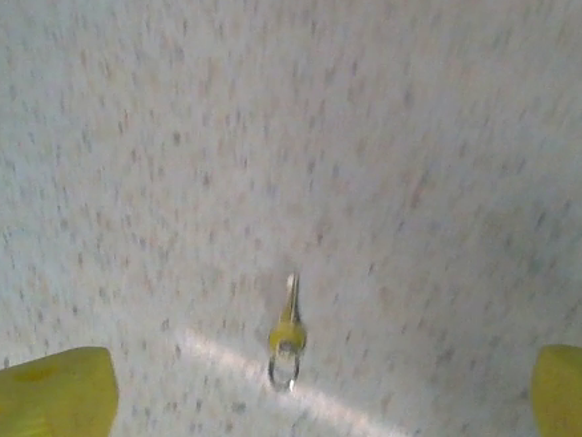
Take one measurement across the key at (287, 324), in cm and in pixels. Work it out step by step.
Real span ≈ 4.2 cm
Edges: (285, 391), (290, 275)
Apparent span = √((290 − 285)² + (391 − 275)²) = 116 px
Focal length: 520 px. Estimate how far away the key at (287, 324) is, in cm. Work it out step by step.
Distance = focal length × real span ÷ apparent span = 520 × 4.2 ÷ 116 = 18.8 cm
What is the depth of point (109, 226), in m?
0.228
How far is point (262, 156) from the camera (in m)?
0.204
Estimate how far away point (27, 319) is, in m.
0.241
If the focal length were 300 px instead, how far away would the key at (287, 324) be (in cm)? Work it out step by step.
Distance = focal length × real span ÷ apparent span = 300 × 4.2 ÷ 116 = 10.9 cm
